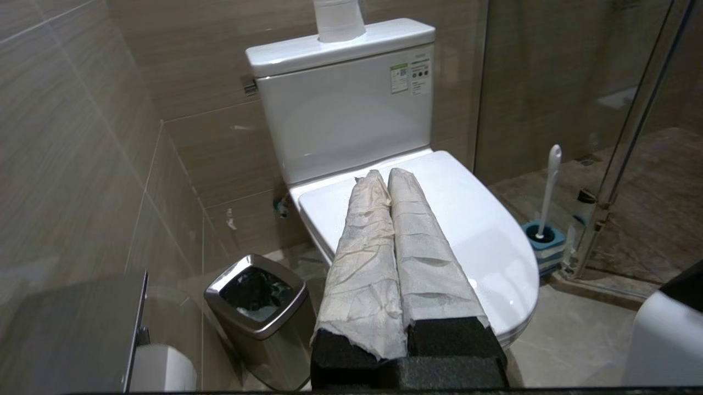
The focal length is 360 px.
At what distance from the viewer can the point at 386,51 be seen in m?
0.790

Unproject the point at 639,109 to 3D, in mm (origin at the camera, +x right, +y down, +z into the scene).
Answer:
(580, -186, 720)

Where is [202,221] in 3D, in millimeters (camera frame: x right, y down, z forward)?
(-458, 59, 1110)

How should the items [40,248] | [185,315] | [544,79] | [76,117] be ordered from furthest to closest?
1. [544,79]
2. [185,315]
3. [76,117]
4. [40,248]

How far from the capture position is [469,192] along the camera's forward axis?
75.8 cm

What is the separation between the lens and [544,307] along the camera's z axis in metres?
1.005

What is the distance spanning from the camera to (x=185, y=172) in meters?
1.075

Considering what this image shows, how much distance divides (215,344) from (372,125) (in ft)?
2.088

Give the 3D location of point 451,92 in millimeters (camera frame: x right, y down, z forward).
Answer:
(327, -361, 1182)

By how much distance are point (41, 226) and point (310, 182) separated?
0.592 meters

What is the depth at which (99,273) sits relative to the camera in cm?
44.9

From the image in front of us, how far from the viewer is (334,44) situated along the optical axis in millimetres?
783

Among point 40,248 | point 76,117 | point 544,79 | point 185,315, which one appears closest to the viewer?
point 40,248

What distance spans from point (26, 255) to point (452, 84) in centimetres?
113.0

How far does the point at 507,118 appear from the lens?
1109 millimetres

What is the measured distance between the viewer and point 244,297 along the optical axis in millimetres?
879

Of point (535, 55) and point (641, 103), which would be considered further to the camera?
point (535, 55)

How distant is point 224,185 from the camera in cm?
114.3

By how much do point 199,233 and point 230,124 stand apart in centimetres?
32.7

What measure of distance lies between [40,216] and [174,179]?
0.591 metres

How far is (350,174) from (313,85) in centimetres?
24.0

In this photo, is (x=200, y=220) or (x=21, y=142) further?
(x=200, y=220)

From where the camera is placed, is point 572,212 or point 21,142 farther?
point 572,212
